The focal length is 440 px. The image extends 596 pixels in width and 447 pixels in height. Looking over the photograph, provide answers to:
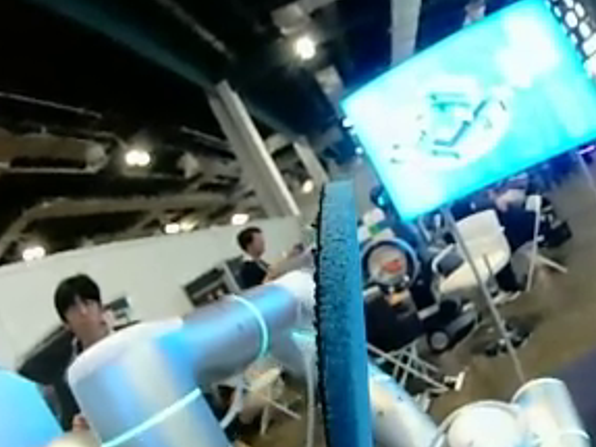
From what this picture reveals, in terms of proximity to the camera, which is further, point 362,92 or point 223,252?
point 223,252

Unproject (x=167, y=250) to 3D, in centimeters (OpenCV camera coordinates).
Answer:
(-164.1, 28.8, 532.0)

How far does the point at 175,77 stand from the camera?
5.419 m

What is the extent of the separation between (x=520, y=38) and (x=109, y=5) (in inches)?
154.98

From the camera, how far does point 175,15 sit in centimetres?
455.0

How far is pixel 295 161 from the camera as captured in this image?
7.189m

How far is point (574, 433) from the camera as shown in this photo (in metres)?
0.423

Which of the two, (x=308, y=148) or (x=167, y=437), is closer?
(x=167, y=437)

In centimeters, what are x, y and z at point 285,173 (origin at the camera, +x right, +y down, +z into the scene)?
(-21.2, -82.0, 715.5)

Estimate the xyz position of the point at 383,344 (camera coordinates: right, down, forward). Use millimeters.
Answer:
(555, 786, 2751)

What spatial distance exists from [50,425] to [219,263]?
216.23 inches

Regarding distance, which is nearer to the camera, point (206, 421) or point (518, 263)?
point (206, 421)

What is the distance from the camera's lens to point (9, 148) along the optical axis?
397.1 cm

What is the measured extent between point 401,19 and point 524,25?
5.010 meters

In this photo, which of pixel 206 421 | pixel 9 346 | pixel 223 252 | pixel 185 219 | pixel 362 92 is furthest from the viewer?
pixel 185 219

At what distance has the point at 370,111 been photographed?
1878mm

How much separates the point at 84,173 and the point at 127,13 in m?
2.182

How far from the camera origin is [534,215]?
3475 millimetres

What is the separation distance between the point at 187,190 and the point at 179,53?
7.719 feet

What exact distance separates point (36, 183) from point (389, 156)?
15.158 ft

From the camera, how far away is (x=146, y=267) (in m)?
4.774

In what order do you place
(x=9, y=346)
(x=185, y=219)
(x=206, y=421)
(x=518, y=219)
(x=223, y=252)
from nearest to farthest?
(x=206, y=421)
(x=9, y=346)
(x=518, y=219)
(x=223, y=252)
(x=185, y=219)

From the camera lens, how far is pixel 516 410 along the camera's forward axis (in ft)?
1.586
